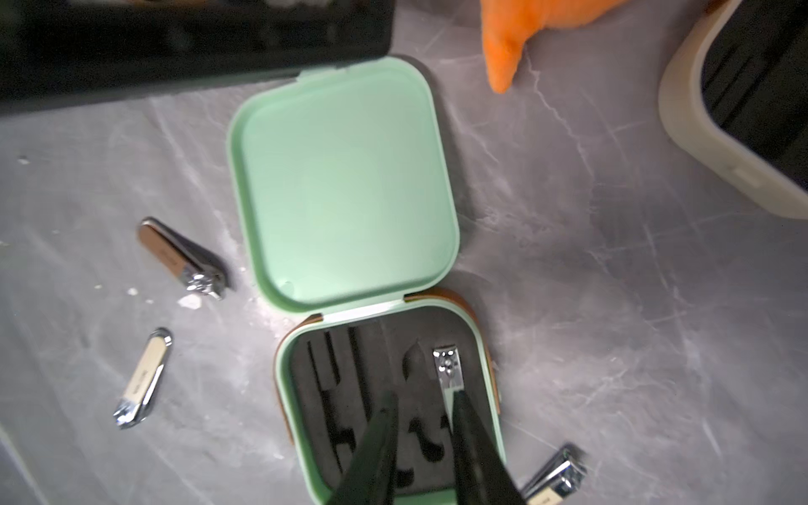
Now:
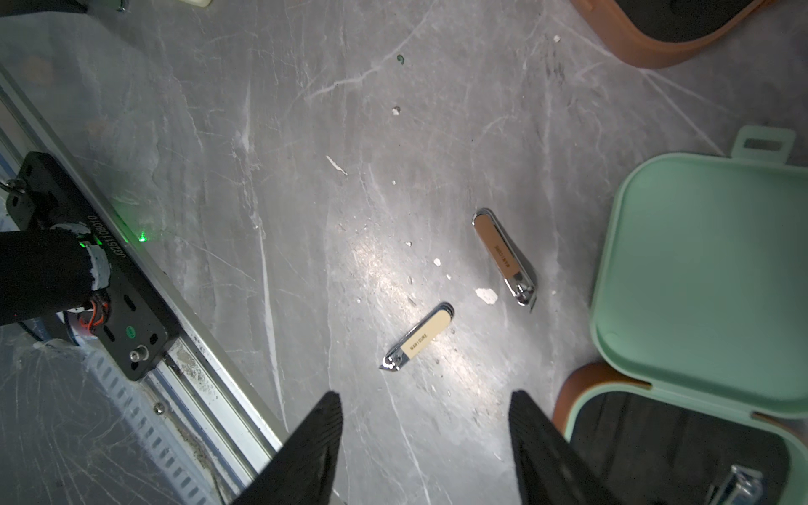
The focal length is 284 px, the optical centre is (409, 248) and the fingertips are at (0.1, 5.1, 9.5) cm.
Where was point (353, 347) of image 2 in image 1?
[99, 421]
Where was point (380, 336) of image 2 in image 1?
[118, 395]
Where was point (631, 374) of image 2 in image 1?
[309, 313]
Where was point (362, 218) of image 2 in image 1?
[43, 282]
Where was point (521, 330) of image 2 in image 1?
[236, 319]
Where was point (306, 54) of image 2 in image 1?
out of view
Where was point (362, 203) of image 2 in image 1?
[37, 267]
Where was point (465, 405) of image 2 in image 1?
[227, 422]
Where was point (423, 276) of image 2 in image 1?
[127, 312]
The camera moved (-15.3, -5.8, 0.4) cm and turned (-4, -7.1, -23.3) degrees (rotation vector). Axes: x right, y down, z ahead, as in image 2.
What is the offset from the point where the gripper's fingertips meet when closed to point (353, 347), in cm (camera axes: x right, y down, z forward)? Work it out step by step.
In image 1: (99, 421)
Lens distortion: small
With the camera's turn undone = (99, 421) rotated by (4, 7.1, 23.3) degrees = (141, 268)
Disparity in x = 141 - 353 = -212 px
Pixels from centre = 141 - 409 = -268 px
Depth = (focal length * move right - pixels from centre * move ahead) / disparity = (284 * (-15.3) - (-268) * 0.4) / (-212) = (-4345.2 - (-107.2)) / (-212) = -4238 / (-212) = 20.0 cm
Right of the camera ~ -4.0 cm
Down from the camera ~ 6.5 cm
From the fingertips = (right, down, depth) - fingertips = (-4.0, 6.5, 20.0) - (0.1, 5.1, 9.5) = (-4.1, 1.4, 10.5) cm
Is that point where the fingertips would close? no
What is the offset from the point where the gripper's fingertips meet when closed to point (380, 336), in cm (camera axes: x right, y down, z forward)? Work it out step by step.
In image 1: (118, 395)
Lens distortion: small
With the camera's turn undone = (118, 395) rotated by (4, 7.1, 23.3) degrees = (161, 254)
Disparity in x = 161 - 380 = -219 px
Pixels from centre = 161 - 409 = -248 px
Depth = (focal length * move right - pixels from centre * move ahead) / disparity = (284 * (-15.3) - (-248) * 0.4) / (-219) = (-4345.2 - (-99.2)) / (-219) = -4246 / (-219) = 19.4 cm
Right of the camera ~ -2.0 cm
Down from the camera ~ 5.6 cm
From the fingertips = (right, down, depth) - fingertips = (-2.0, 5.6, 19.4) - (0.1, 5.1, 9.5) = (-2.1, 0.5, 9.9) cm
Is that point where the fingertips would close? no
